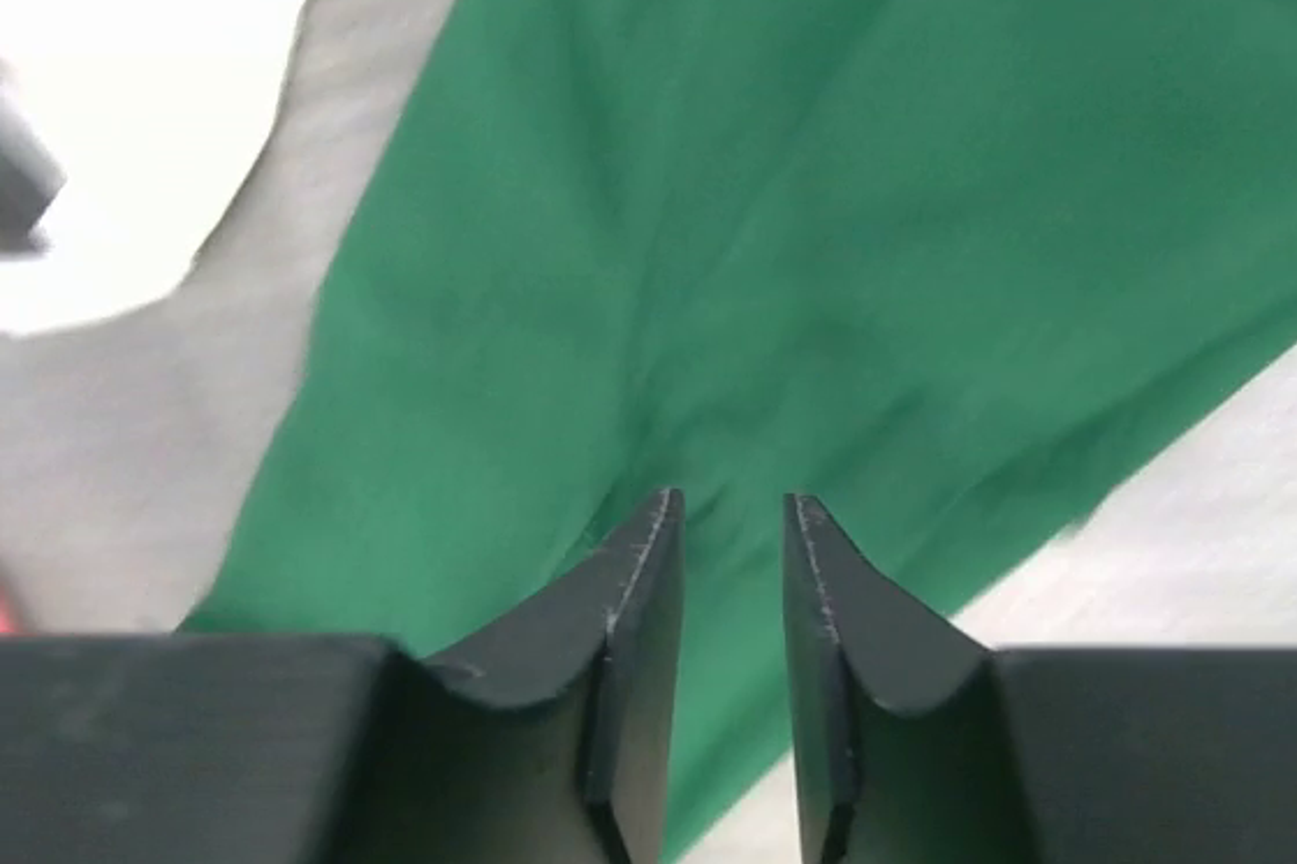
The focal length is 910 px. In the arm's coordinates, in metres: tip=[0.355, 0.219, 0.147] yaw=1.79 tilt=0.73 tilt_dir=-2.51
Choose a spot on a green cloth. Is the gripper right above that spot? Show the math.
Green cloth: at (883, 184)
Going straight down, the gripper lands at: (877, 389)
Error right in the picture ~ 0.001 m
Error up in the picture ~ 0.056 m
Picture right, in the arm's axes = (cos(yaw), sin(yaw)) = (cos(1.79), sin(1.79)) = (-0.217, 0.976)
Picture up, in the arm's axes = (-sin(yaw), cos(yaw)) = (-0.976, -0.217)
Move = error right * picture right + error up * picture up = 0.001 * (-0.217, 0.976) + 0.056 * (-0.976, -0.217) = (-0.055, -0.011) m
New position = tip + move = (0.355, 0.219) + (-0.055, -0.011) = (0.300, 0.208) m
Length of the move = sqrt((-0.055)**2 + (-0.011)**2) = 0.056 m
Lined up (within 0.02 m)? 0.056 >= 0.02, so no
